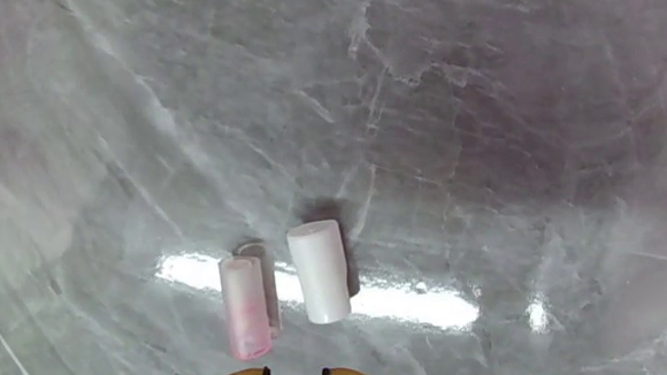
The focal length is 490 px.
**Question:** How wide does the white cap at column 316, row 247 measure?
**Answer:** 0.6 inches

